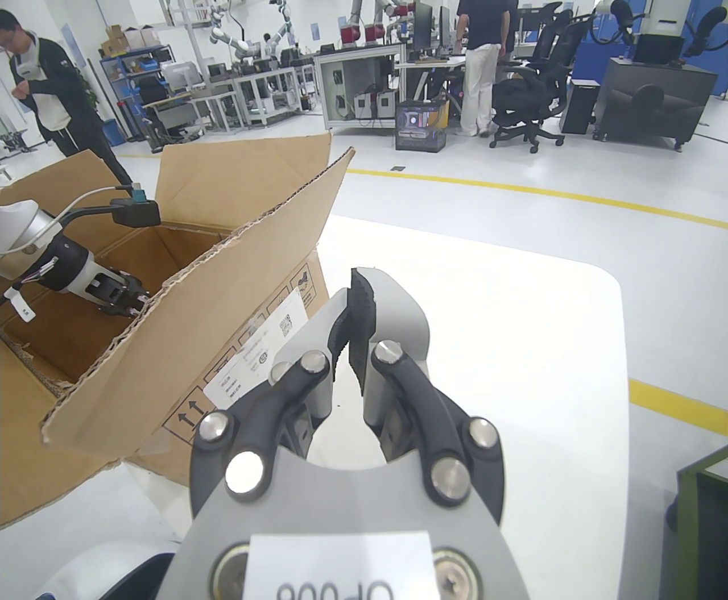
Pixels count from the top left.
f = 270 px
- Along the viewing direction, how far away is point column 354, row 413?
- ~12.4 inches.
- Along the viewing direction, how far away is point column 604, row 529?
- ~8.2 inches.
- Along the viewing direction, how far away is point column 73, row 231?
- ~14.2 inches.
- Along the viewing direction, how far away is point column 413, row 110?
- ~89.2 inches.
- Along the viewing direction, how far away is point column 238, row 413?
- ~3.0 inches.
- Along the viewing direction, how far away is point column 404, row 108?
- ~90.5 inches.
